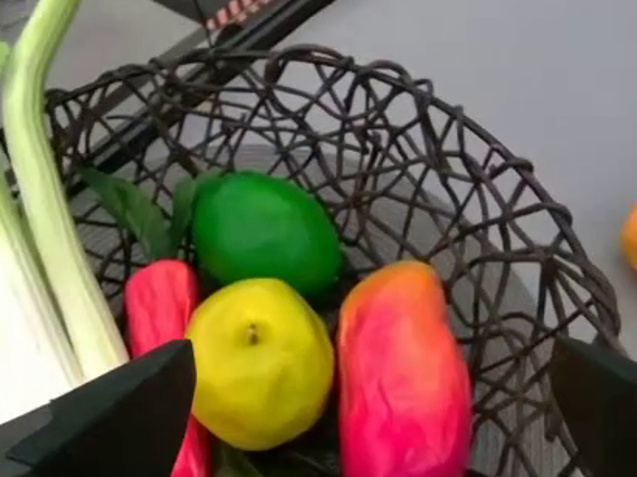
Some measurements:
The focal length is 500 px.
Q1. Looking through the back of a transparency of this image, is the fruit at (256, 333) on the left or right of the mango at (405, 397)? Format: JSON
A1. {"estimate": "right"}

Q2. Scanning the photo from right to left, which object comes up first: the mango or the fruit at (256, 333)? Format: JSON
A2. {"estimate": "the mango"}

